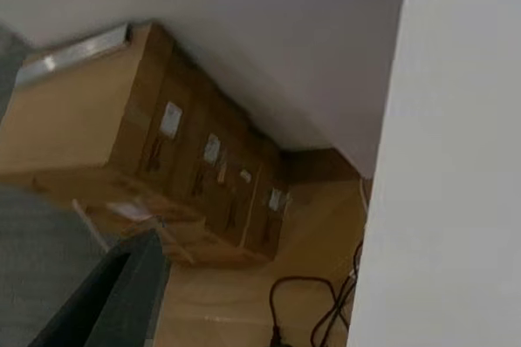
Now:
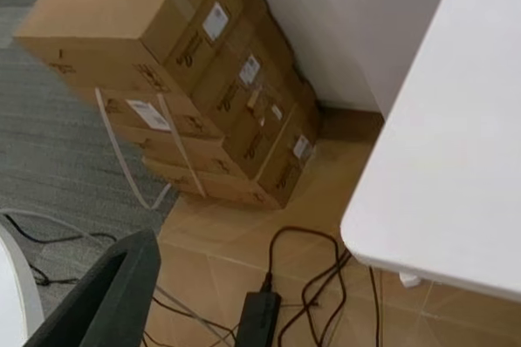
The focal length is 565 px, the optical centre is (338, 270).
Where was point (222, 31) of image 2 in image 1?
[178, 125]
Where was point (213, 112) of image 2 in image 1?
[189, 199]
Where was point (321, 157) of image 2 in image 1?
[296, 202]
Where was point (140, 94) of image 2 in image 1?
[118, 199]
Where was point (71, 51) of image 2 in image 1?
[43, 178]
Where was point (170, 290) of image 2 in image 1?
out of view
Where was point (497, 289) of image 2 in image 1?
out of view
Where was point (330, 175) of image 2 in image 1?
[309, 219]
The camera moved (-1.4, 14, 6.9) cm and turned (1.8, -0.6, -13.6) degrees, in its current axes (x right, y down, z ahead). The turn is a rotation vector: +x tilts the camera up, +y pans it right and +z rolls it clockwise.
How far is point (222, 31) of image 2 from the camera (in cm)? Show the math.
Same point in image 1: (178, 125)
Lens distortion: small
With the camera's turn undone = (178, 125) rotated by (-1.8, 0.6, 13.6) degrees = (222, 112)
Shift in y = 112 - 31 = 81 px
Pixels from centre = 112 - 270 = -158 px
Depth = (focal length · move down - pixels from centre · move ahead) / shift = (565 · 14 - (-158) · 6.9) / 81 = (7910 - (-1090.2)) / 81 = 9000.2 / 81 = 111.1 cm
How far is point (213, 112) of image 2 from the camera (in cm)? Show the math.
Same point in image 1: (189, 199)
Lens distortion: small
With the camera's turn undone = (189, 199) rotated by (-1.8, 0.6, 13.6) degrees = (215, 185)
Shift in y = 185 - 112 = 73 px
Pixels from centre = 185 - 270 = -85 px
Depth = (focal length · move down - pixels from centre · move ahead) / shift = (565 · 14 - (-85) · 6.9) / 73 = (7910 - (-586.5)) / 73 = 8496.5 / 73 = 116.4 cm
